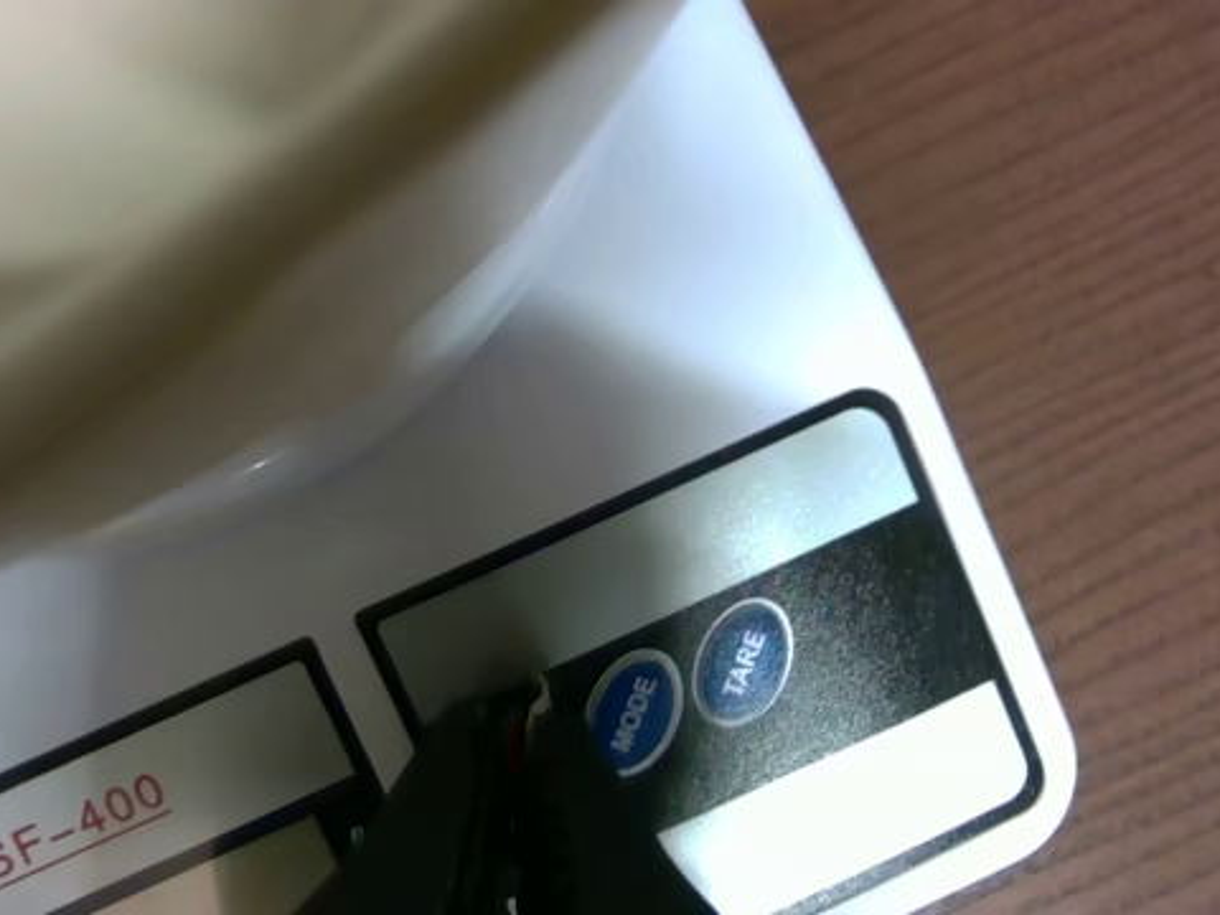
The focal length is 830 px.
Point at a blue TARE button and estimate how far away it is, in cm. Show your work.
Location: (743, 659)
Edge pixels: (721, 726), (763, 600)
Span in pixels = sqrt((763 - 721)^2 + (726 - 600)^2) = 133 px
True span: about 1.6 cm
Distance from the camera = focal length * true span / span in pixels = 830 * 1.6 / 133 = 10.0 cm
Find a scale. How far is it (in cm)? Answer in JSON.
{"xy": [97, 738], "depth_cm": 9.6}
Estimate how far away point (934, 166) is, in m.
0.119
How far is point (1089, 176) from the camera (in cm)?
11.8
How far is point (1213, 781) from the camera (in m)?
0.112
